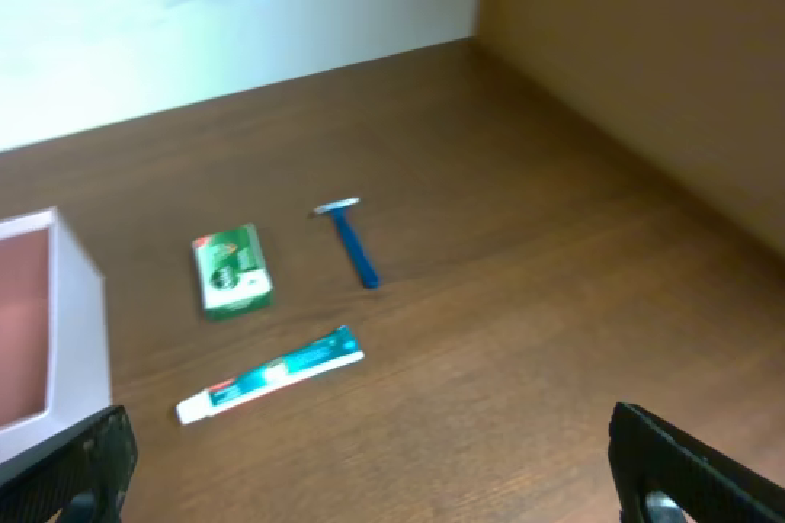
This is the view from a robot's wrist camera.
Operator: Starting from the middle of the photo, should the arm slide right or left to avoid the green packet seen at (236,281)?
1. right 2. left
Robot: 1.
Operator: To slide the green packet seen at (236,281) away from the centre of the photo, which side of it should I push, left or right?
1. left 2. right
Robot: 2.
